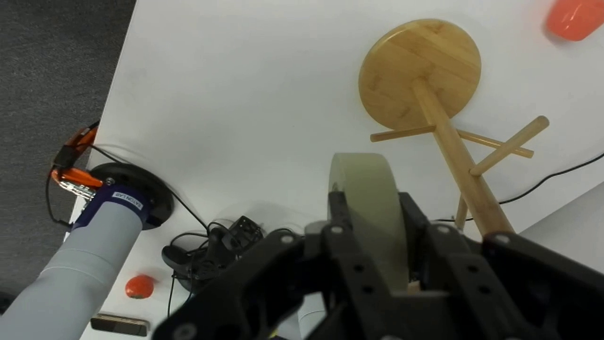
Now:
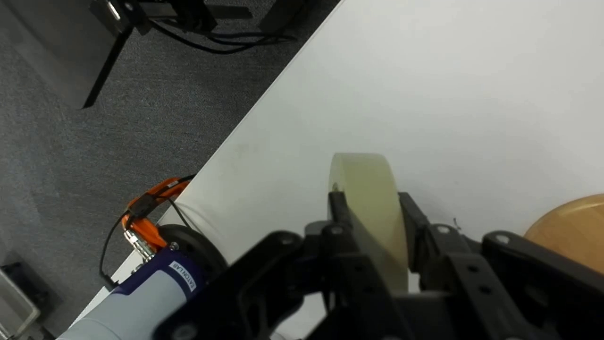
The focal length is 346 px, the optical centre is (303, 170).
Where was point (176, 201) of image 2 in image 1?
[95, 143]
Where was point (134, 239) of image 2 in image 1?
[71, 186]
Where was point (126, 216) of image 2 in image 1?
[55, 170]
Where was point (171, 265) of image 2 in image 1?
[113, 195]
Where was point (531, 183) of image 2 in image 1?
[351, 35]
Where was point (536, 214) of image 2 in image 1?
[361, 57]
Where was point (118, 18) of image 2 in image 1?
out of view
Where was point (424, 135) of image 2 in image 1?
[269, 20]
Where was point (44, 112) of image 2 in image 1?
out of view
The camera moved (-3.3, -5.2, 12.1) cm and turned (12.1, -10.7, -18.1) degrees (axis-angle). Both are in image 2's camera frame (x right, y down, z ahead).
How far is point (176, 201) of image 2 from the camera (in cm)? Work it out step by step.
In image 1: (95, 143)
Lens distortion: small
With the camera's turn undone = (95, 143) rotated by (-12.1, 10.7, 18.1) degrees = (181, 167)
Disparity in y = 167 - 201 = -34 px
Pixels from centre = 167 - 170 = -3 px
Depth = (focal length · move down - pixels from centre · move ahead) / disparity = (346 · (-5.2) - (-3) · 12.1) / (-34) = (-1799.2 - (-36.3)) / (-34) = -1762.9 / (-34) = 51.9 cm
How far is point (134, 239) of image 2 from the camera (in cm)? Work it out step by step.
In image 1: (71, 186)
Lens distortion: small
With the camera's turn undone = (71, 186) rotated by (-12.1, 10.7, 18.1) degrees = (147, 197)
Disparity in y = 197 - 239 = -42 px
Pixels from centre = 197 - 170 = 27 px
Depth = (focal length · move down - pixels from centre · move ahead) / disparity = (346 · (-5.2) - 27 · 12.1) / (-42) = (-1799.2 - 326.7) / (-42) = -2125.9 / (-42) = 50.6 cm
